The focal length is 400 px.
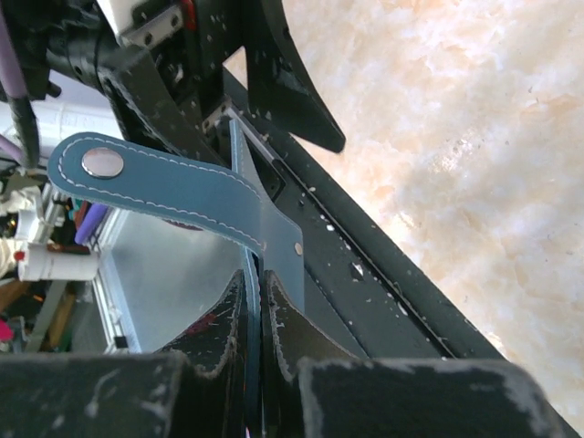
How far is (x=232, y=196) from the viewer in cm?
12.3

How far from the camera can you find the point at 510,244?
33.6 centimetres

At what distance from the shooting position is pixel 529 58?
346 mm

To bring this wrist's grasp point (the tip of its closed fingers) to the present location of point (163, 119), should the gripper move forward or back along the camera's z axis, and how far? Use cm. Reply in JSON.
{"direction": "forward", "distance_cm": 3.0}

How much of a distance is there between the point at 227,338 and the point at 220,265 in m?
0.53

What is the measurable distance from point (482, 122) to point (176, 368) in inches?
15.43

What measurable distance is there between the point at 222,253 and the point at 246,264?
19.32 inches

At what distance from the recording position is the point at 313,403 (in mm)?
32

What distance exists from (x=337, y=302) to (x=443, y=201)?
15.9 cm

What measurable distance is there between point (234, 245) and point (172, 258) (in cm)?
18.3

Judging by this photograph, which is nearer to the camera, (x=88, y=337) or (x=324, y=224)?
(x=324, y=224)

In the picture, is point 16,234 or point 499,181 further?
point 16,234

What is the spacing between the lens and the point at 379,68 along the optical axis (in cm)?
45.2

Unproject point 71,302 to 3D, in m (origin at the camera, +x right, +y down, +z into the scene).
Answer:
(-1.838, 0.696, 3.162)

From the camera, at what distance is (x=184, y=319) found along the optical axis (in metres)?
0.65

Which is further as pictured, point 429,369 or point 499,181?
point 499,181

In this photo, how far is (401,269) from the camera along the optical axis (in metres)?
0.41

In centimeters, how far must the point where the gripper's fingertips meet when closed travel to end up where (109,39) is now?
14.6

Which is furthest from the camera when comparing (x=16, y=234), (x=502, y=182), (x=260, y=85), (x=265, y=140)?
(x=16, y=234)

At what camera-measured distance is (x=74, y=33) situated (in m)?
0.20

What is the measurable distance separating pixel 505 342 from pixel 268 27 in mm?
300

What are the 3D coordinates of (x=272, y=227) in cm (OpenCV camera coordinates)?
(-0.8, 0.3, 15.2)

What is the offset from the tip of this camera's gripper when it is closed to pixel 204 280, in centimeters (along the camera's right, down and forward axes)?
(-12.7, 7.7, 47.7)

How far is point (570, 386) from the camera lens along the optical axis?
296mm

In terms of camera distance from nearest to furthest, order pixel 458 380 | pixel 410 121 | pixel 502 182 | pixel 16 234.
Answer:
pixel 458 380 → pixel 502 182 → pixel 410 121 → pixel 16 234

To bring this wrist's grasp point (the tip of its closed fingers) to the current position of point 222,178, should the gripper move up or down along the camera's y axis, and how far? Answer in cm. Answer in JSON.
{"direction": "up", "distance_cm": 3.4}

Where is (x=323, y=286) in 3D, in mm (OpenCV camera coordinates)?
(36, 78, 463)
